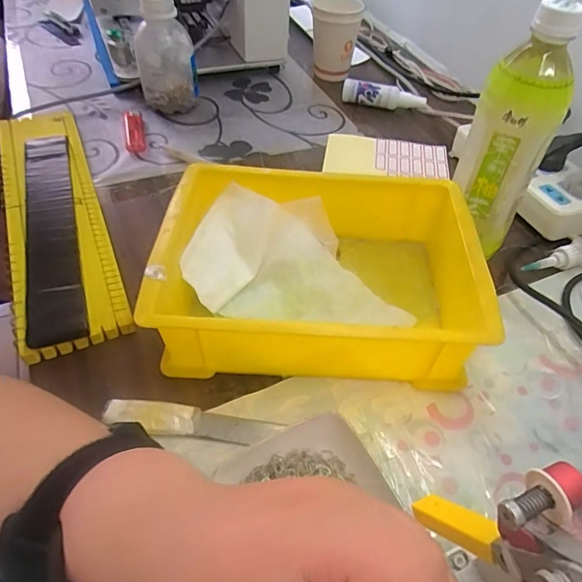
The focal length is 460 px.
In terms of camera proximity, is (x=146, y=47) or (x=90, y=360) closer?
(x=90, y=360)

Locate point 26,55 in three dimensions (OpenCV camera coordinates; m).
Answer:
(-0.380, -0.339, 0.679)

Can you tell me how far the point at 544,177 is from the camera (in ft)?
1.54

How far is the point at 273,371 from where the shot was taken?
350 millimetres

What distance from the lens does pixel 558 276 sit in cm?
42.9

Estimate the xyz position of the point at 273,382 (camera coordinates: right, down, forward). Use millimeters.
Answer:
(-13, 70, 353)

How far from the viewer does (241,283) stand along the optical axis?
39.4 cm

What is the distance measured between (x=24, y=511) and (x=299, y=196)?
0.30 metres

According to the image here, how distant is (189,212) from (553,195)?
1.168ft

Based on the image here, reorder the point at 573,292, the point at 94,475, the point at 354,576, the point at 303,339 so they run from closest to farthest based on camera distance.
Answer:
the point at 354,576 → the point at 94,475 → the point at 303,339 → the point at 573,292

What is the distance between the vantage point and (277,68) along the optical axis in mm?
682

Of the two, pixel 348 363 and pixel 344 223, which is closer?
pixel 348 363

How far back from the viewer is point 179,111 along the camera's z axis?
1.921 feet

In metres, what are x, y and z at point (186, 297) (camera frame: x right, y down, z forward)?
(-0.081, 0.005, 0.366)

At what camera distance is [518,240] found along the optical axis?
0.45 m

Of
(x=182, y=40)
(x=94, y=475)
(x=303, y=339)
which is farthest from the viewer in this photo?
(x=182, y=40)

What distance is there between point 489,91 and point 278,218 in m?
0.20

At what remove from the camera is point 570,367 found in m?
0.36

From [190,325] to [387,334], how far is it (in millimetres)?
126

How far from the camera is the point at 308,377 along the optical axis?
1.158 ft

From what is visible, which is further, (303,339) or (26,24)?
(26,24)

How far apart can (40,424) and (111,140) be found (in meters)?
0.40

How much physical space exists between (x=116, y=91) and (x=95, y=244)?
0.29 meters
